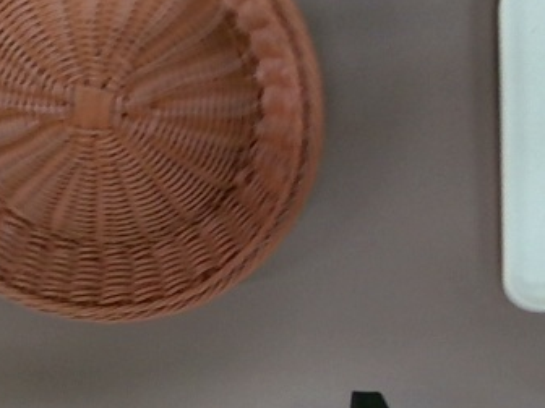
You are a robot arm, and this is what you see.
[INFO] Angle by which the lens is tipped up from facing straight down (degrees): 25 deg
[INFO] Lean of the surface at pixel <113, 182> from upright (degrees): 89 deg
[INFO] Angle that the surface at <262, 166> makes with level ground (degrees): 54 deg
